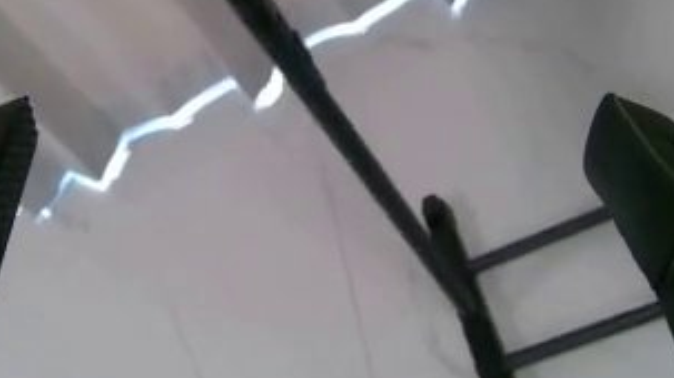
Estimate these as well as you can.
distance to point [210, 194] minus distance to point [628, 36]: 0.7 feet
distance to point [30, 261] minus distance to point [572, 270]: 1.6 feet
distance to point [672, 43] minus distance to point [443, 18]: -0.8 feet
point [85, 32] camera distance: 4.4 feet
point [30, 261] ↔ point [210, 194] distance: 1.4 feet
